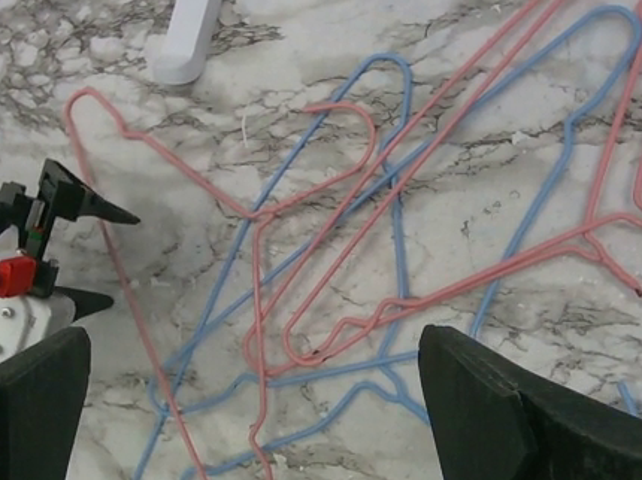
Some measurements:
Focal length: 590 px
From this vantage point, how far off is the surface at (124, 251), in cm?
45.9 centimeters.
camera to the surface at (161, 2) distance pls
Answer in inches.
19.3 inches.
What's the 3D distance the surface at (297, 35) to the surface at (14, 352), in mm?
299 millimeters.
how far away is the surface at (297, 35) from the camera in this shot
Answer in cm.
44.4 centimeters.
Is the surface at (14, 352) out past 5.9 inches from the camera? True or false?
True.
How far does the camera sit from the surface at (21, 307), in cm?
27.6 centimeters.
